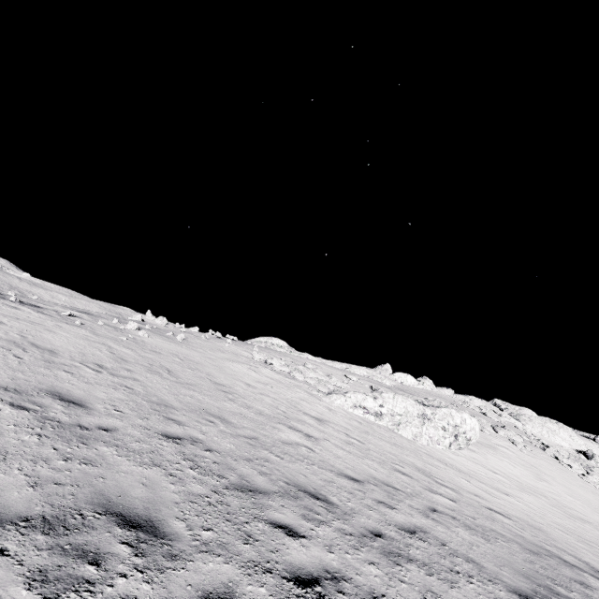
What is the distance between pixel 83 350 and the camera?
35.6 ft

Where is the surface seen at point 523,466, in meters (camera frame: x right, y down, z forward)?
(17.89, 13.34, 23.91)

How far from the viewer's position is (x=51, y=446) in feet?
15.3

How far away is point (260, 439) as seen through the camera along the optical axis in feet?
29.7

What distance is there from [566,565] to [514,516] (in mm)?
3387

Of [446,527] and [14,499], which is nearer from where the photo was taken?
[14,499]

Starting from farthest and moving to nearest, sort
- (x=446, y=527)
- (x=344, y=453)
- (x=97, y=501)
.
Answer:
1. (x=344, y=453)
2. (x=446, y=527)
3. (x=97, y=501)

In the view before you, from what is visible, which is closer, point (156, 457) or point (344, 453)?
point (156, 457)

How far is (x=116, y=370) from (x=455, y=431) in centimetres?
2023

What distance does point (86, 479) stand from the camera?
4.23 m

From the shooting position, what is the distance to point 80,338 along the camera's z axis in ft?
40.3

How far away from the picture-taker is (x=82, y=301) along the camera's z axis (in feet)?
259

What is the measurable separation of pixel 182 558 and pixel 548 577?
30.8ft

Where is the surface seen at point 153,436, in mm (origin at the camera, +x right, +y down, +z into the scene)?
(-3123, 2942, 6426)

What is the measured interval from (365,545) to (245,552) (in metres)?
2.64

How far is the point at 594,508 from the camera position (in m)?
21.3

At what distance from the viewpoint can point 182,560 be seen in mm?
3480

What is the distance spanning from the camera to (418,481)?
11.4 meters

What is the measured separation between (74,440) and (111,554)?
268cm

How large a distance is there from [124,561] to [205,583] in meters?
0.90

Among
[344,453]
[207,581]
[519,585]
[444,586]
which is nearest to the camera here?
[207,581]

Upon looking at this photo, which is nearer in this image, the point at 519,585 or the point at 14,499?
the point at 14,499

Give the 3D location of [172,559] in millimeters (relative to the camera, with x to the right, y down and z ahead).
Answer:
(-1455, 2979, 3436)
